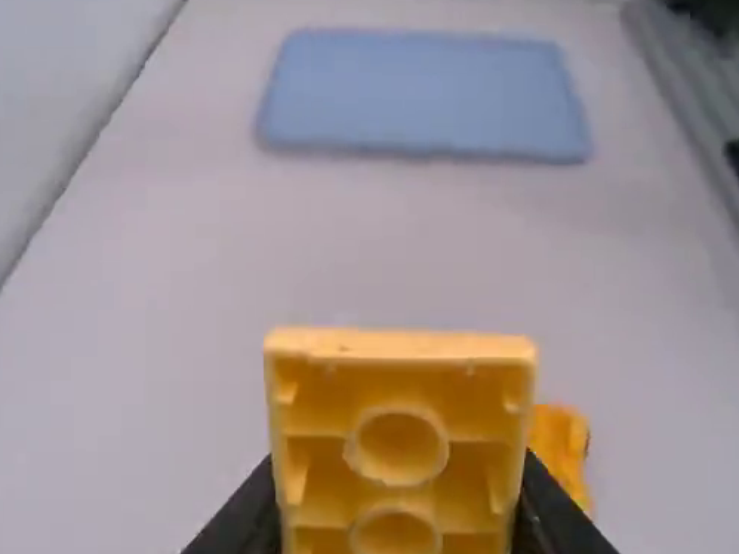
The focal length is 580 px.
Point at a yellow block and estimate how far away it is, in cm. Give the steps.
Position in the image: (400, 428)
Endpoints: (274, 473), (520, 473)
Apparent span = 520 − 274 = 246 px
Real span ≈ 3.2 cm
Depth = focal length × real span / apparent span = 580 × 3.2 / 246 = 7.5 cm
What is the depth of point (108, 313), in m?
0.468
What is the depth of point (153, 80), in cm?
69.1
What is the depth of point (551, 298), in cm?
50.0
